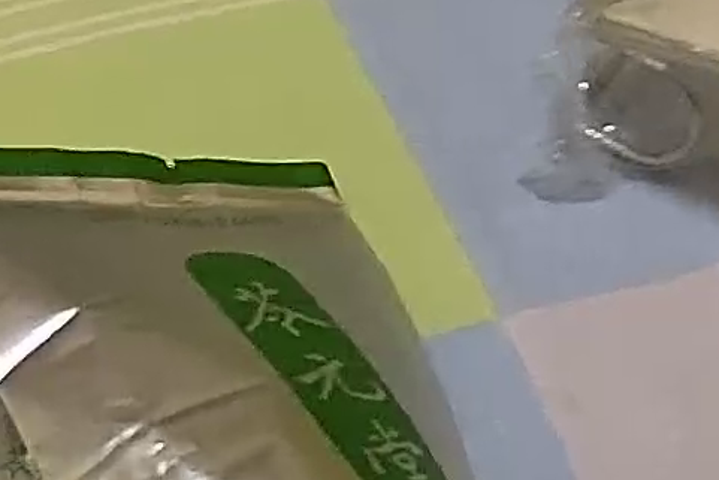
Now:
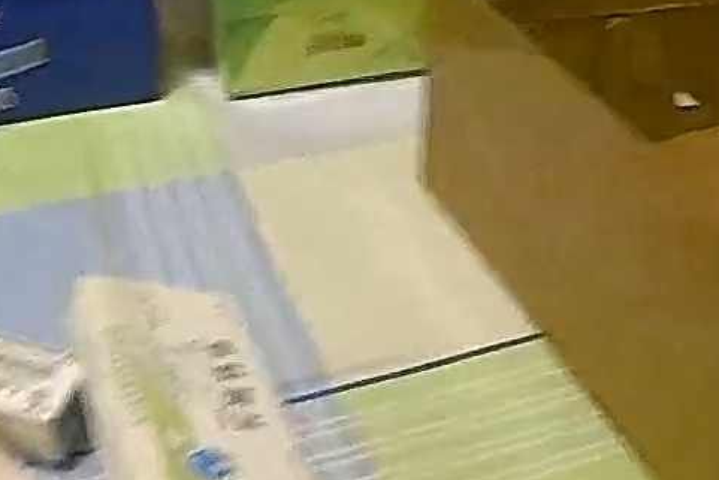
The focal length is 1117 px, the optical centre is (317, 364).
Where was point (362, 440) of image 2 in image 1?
out of view
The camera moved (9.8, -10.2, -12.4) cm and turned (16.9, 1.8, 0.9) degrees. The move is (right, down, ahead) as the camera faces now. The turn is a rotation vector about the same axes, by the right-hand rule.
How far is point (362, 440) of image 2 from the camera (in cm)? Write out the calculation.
Same point in image 1: out of view, so can't triangulate
Depth by eye ≈ 46.2 cm
